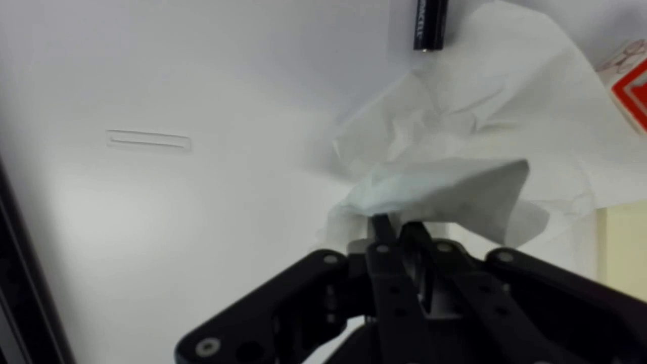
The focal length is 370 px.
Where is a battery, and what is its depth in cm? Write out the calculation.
Location: (430, 25)
Endpoints: (415, 23), (445, 27)
Size in the image = sqrt((445 - 415)^2 + (27 - 23)^2) = 30 px
Real size ≈ 1.4 cm
Distance = focal length * real size / size in the image = 370 * 1.4 / 30 = 17.3 cm
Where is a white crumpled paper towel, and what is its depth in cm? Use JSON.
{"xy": [433, 189], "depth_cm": 14.2}
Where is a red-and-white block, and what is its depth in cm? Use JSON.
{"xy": [631, 85], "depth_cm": 15.0}
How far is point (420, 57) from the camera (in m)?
0.189
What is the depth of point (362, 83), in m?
0.198
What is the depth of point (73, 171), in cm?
25.4
